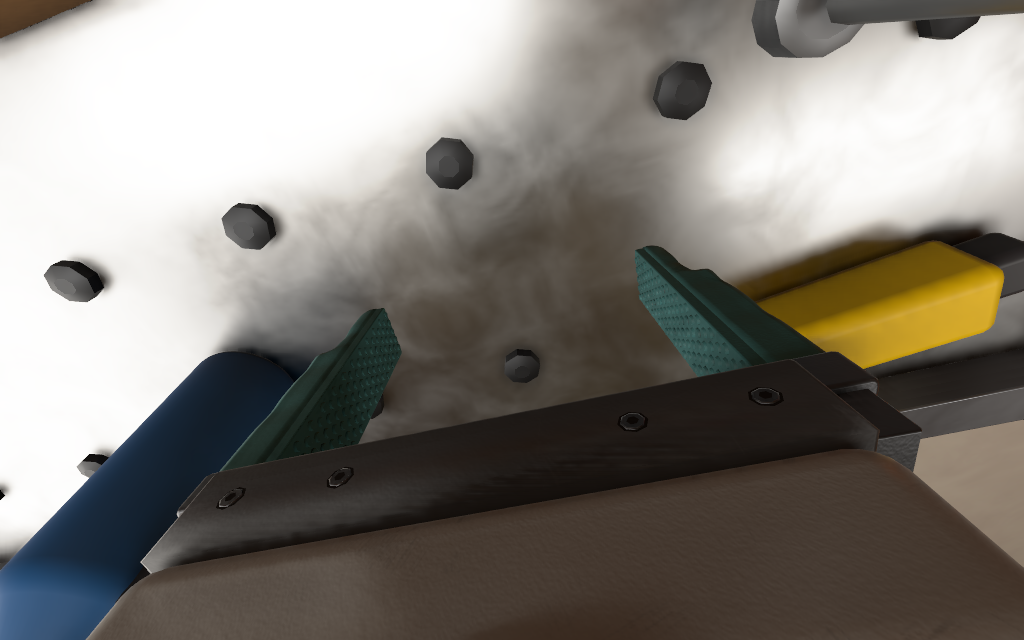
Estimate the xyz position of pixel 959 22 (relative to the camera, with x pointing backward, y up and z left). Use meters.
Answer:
(-0.201, 0.143, -0.216)

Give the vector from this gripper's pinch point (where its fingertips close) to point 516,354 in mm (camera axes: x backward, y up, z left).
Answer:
(-124, -33, -3)

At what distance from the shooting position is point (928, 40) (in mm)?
214

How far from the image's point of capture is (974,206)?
26.2 cm

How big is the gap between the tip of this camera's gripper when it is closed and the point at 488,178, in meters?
0.10

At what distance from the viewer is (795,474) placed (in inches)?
2.01

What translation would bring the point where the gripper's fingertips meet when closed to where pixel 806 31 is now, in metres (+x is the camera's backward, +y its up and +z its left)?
(0.034, 0.098, -0.107)

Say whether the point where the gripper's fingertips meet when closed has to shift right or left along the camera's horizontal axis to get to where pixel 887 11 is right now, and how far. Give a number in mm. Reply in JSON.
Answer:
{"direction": "right", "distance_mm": 108}

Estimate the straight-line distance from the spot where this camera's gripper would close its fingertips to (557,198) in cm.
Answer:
9.9

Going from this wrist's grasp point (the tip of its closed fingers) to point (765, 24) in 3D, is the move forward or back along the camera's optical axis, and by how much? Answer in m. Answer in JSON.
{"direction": "back", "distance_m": 0.027}

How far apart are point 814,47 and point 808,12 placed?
13mm

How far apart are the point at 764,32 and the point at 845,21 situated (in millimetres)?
31

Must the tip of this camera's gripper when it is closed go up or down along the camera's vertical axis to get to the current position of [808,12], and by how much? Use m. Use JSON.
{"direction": "up", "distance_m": 0.103}

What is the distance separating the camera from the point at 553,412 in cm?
7.4

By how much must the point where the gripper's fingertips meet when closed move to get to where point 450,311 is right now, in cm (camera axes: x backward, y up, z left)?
(-11.0, -0.1, 4.4)

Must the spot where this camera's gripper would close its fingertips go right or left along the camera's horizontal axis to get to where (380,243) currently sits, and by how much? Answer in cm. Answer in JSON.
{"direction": "left", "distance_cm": 8.4}

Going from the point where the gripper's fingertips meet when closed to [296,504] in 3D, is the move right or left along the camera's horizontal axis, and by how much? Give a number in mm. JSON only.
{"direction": "left", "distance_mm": 35}

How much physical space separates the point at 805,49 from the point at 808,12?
0.039ft

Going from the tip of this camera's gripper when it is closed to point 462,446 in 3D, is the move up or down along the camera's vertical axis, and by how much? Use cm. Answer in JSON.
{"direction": "down", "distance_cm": 2.9}

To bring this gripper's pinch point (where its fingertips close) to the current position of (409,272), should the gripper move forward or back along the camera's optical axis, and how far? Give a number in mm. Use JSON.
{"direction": "forward", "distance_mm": 92}
